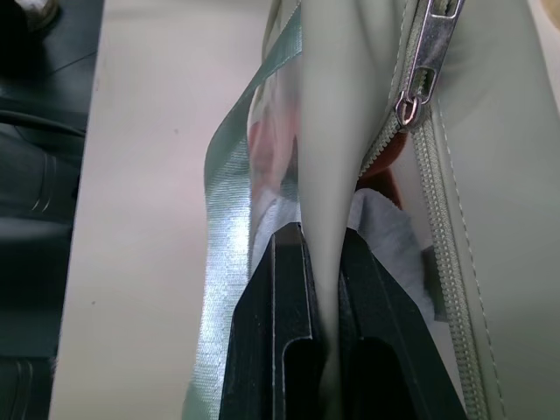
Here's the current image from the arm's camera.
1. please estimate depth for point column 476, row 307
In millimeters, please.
~78 millimeters.
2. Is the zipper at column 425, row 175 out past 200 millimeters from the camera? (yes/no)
No.
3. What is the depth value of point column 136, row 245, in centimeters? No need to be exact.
~21 centimeters.
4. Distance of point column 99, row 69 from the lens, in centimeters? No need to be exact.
~24 centimeters.
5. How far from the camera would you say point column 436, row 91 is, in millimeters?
~85 millimeters.
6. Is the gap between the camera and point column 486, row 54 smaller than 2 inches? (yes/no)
No.
